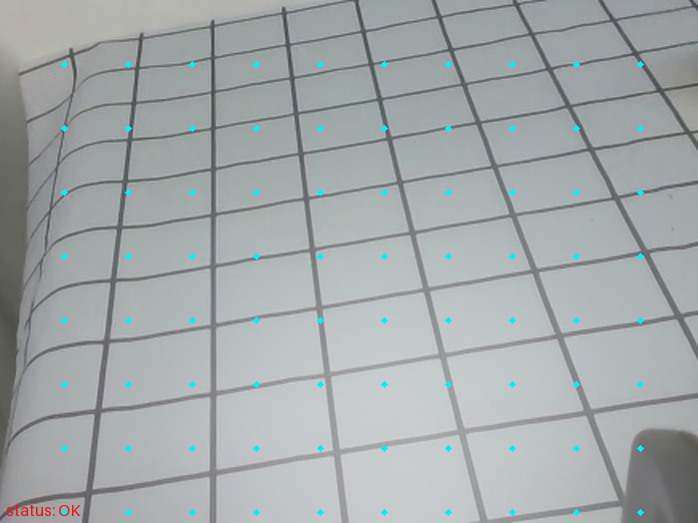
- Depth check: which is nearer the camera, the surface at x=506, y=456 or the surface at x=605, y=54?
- The surface at x=506, y=456 is nearer the lens.
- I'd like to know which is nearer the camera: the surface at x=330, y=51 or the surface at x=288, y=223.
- The surface at x=288, y=223 is the nearer one.
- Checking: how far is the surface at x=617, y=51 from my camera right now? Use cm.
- I'd say 60.0 centimetres.
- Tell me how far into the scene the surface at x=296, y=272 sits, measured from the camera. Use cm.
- Around 48.2 centimetres.
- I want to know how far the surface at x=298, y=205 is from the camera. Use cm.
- 52.4 centimetres or so.
